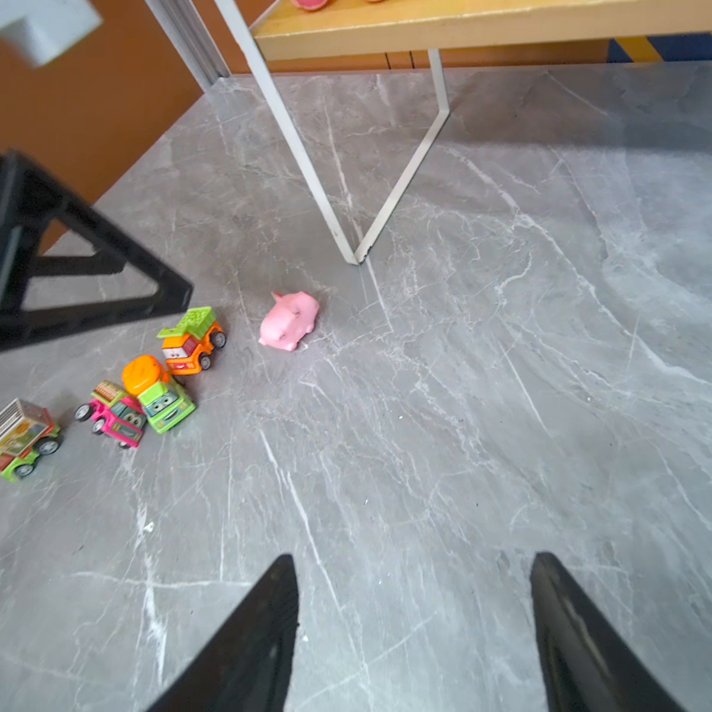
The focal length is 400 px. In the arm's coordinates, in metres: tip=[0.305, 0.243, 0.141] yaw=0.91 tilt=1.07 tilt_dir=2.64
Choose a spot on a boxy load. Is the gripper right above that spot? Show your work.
Boxy load: at (19, 437)
Where the gripper would land: (479, 599)
Gap right in the picture ≈ -0.336 m
Gap up in the picture ≈ 0.103 m
Picture right, in the arm's axes = (cos(yaw), sin(yaw)) = (cos(0.91), sin(0.91)) = (0.614, 0.790)
Picture up, in the arm's axes = (-sin(yaw), cos(yaw)) = (-0.790, 0.614)
Move = gap right · picture right + gap up · picture up = -0.336 · (0.614, 0.790) + 0.103 · (-0.790, 0.614) = (-0.288, -0.202) m
Goal = tip + move = (0.305, 0.243) + (-0.288, -0.202) = (0.017, 0.041) m
Length of the move = √((-0.288)² + (-0.202)²) = 0.352 m
Lined up (within 0.02 m)? 0.352 ≥ 0.02, so no
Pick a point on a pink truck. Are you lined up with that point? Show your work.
Pink truck: at (114, 416)
Where the gripper would land: (479, 599)
Gap right in the picture ≈ -0.249 m
Gap up in the picture ≈ 0.110 m
Picture right, in the arm's axes = (cos(yaw), sin(yaw)) = (cos(0.91), sin(0.91)) = (0.614, 0.790)
Picture up, in the arm's axes = (-sin(yaw), cos(yaw)) = (-0.790, 0.614)
Move = gap right · picture right + gap up · picture up = -0.249 · (0.614, 0.790) + 0.110 · (-0.790, 0.614) = (-0.240, -0.129) m
Goal = tip + move = (0.305, 0.243) + (-0.240, -0.129) = (0.065, 0.114) m
Length of the move = √((-0.240)² + (-0.129)²) = 0.272 m
Lined up (within 0.02 m)? 0.272 ≥ 0.02, so no
